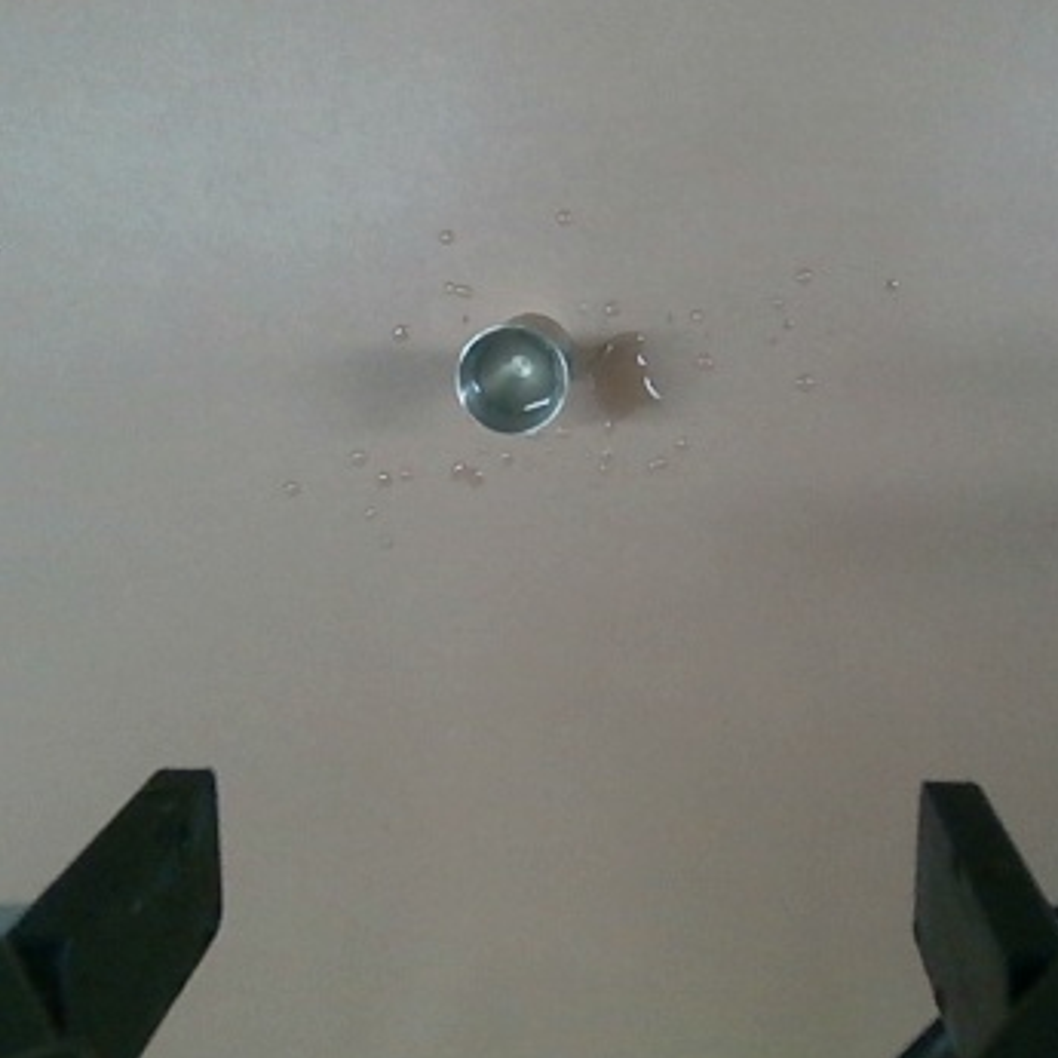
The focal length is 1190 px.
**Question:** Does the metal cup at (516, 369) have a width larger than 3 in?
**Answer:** no

